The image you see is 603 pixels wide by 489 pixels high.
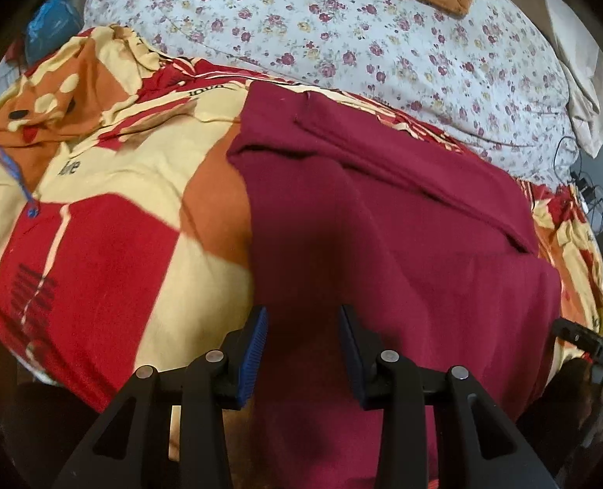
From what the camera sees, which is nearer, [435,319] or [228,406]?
[228,406]

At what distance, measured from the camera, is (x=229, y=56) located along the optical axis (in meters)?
0.331

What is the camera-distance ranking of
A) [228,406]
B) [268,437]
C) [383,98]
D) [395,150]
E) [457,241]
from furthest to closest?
1. [383,98]
2. [395,150]
3. [457,241]
4. [268,437]
5. [228,406]

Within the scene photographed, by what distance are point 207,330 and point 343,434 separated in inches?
3.97

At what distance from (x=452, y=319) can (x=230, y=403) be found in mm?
140

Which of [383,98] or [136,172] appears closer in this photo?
[136,172]

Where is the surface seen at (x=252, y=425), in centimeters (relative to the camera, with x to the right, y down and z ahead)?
(-2.8, 10.1, 10.3)

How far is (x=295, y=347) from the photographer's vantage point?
0.122 meters

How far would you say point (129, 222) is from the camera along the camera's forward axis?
0.137 m

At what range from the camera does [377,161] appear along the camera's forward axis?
20.0 cm

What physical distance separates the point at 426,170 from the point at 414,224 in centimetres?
7.7

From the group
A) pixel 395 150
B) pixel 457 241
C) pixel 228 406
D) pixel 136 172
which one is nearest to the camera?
pixel 228 406

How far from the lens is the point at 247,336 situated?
0.089m

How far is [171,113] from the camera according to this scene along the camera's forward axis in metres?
0.215

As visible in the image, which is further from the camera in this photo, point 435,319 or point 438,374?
point 435,319

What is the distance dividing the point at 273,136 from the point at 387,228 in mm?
116

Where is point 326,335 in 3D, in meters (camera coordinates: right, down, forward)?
(0.014, 0.050, 0.125)

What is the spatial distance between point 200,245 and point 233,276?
0.031 metres

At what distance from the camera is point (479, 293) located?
0.132 metres

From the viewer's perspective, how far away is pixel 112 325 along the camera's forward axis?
4.08 inches

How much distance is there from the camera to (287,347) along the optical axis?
12.3 centimetres

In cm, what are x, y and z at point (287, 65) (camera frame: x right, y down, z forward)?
(-2.6, -32.8, 34.8)

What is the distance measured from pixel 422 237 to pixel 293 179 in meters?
0.113
